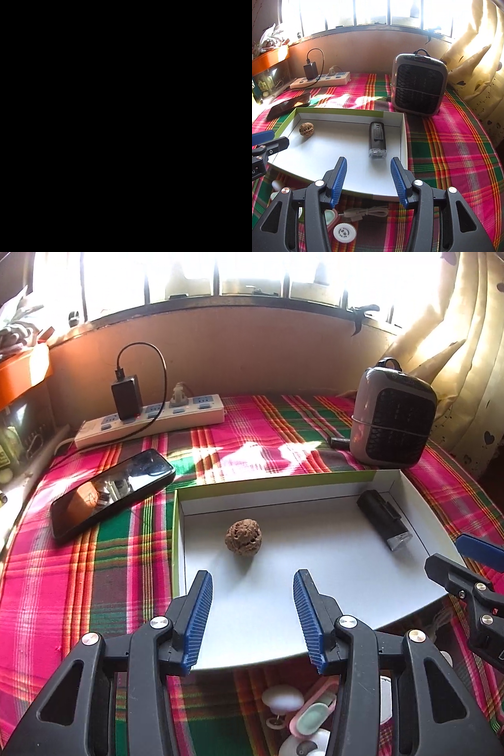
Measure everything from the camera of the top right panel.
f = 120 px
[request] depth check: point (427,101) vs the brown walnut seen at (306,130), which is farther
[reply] Point (427,101).
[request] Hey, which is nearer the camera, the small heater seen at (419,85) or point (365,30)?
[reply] The small heater seen at (419,85).
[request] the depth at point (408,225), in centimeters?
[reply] 11.2 cm.
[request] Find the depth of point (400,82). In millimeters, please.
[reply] 228 mm.
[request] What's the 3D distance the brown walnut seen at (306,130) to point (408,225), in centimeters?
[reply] 23.0 cm.
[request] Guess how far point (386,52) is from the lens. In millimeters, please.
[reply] 432 mm.
